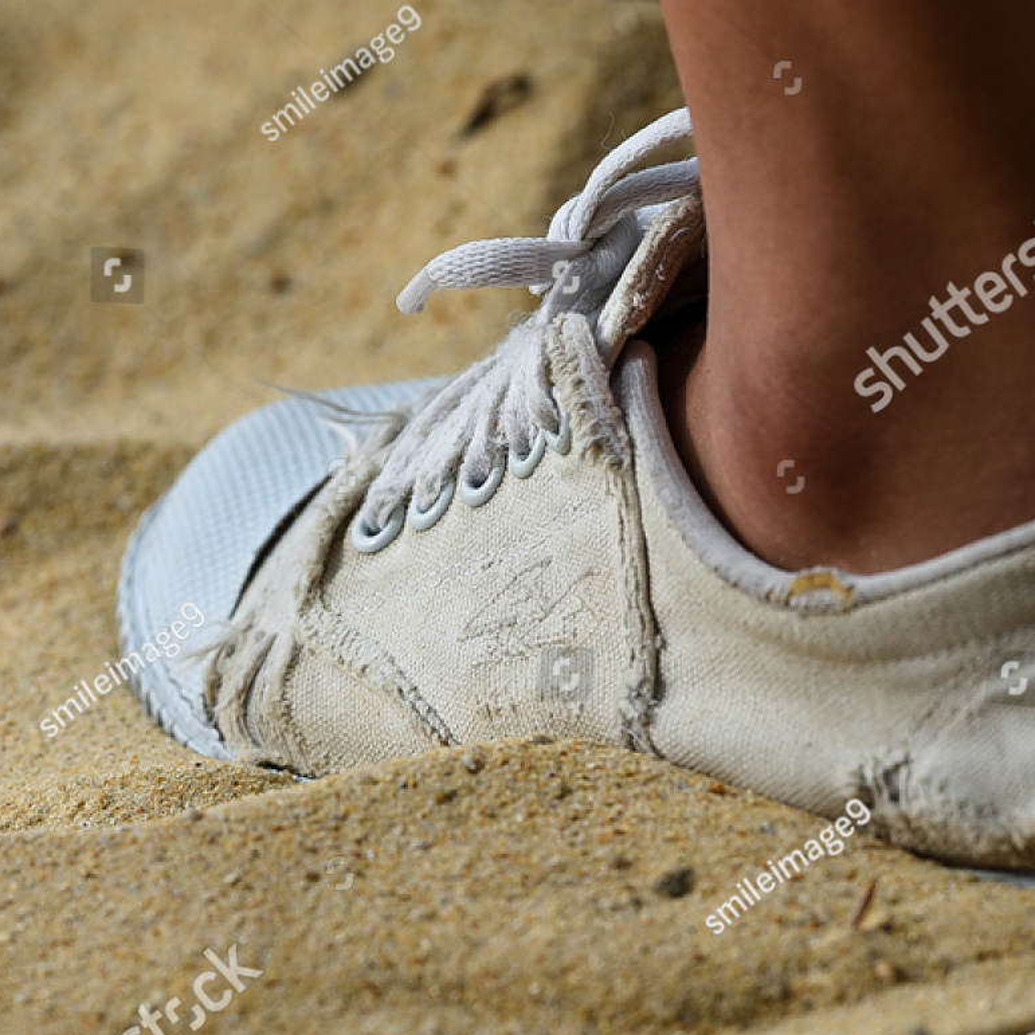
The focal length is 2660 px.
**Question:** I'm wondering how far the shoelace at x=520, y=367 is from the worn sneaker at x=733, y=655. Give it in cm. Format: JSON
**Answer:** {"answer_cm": 8.6}

